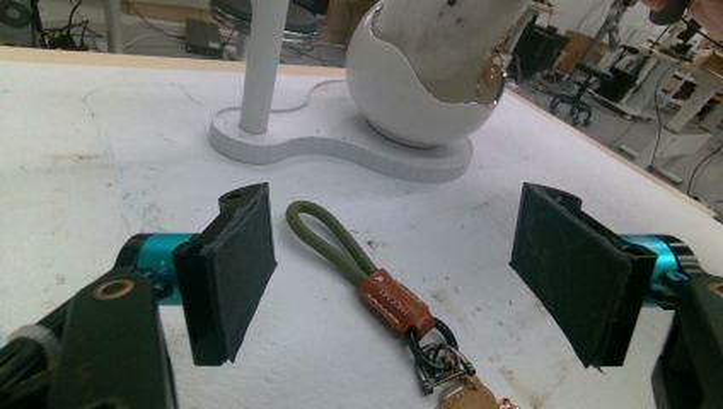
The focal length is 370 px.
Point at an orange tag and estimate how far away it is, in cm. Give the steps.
Position in the image: (403, 311)
Edges: (369, 276), (425, 333)
Size in pixels = √((425 − 369)² + (333 − 276)²) = 80 px
True size ≈ 3.9 cm
Depth = focal length × true size / size in pixels = 370 × 3.9 / 80 = 18.0 cm
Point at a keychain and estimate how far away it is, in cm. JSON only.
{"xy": [442, 363], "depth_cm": 17.0}
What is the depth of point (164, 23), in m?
2.07
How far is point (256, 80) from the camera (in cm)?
24.3
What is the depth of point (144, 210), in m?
0.20
